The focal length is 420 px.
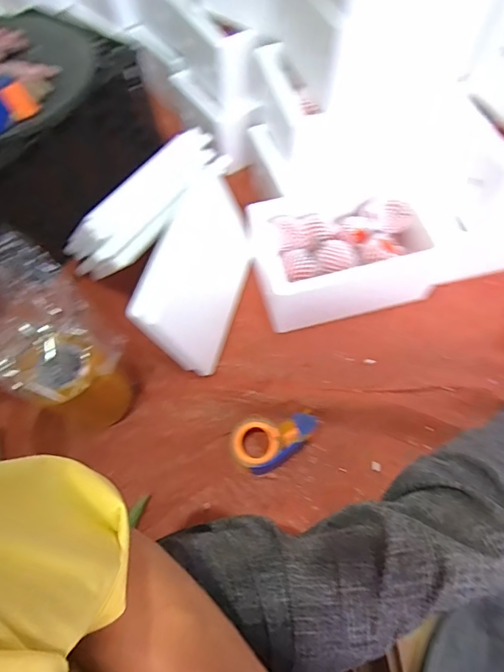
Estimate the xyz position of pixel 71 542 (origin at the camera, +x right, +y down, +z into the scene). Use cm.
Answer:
(-10.8, 12.3, 25.1)

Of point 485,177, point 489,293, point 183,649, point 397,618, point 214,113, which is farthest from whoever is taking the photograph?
point 214,113

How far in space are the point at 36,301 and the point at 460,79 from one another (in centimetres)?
80.5

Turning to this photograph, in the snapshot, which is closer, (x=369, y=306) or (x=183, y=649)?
(x=183, y=649)

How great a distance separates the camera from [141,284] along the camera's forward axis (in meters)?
0.716

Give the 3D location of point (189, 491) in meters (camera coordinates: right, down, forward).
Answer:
(-0.111, 0.276, 0.744)

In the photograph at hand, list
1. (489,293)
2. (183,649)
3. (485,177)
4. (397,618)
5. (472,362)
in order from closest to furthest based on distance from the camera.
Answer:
(183,649) → (397,618) → (485,177) → (472,362) → (489,293)

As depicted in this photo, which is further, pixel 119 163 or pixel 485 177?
pixel 119 163

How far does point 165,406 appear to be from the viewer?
2.662 feet

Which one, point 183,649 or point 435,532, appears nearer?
point 183,649

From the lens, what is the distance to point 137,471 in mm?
766

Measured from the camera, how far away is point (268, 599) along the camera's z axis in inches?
13.92

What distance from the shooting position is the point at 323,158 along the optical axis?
2.708 feet

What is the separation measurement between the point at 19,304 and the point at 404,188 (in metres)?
0.734

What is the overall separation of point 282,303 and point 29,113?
0.594 m

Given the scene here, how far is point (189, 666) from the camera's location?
0.273m

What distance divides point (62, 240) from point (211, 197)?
0.379m

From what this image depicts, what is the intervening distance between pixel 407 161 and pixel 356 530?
0.679 metres

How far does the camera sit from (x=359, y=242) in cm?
86.3

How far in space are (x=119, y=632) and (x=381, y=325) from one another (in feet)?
2.389

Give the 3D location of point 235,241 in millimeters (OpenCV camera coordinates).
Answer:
(-36, -204, 906)

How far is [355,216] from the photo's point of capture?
0.891 m

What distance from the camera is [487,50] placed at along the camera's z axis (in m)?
0.683
